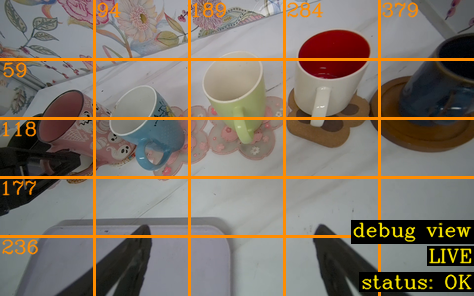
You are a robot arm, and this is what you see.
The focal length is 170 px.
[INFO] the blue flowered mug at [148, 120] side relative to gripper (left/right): left
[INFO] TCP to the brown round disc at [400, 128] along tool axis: 13.9 cm
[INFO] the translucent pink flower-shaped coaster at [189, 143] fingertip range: 24.3 cm
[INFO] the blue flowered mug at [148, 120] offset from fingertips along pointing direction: 15.3 cm
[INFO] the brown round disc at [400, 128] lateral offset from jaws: 22.9 cm right
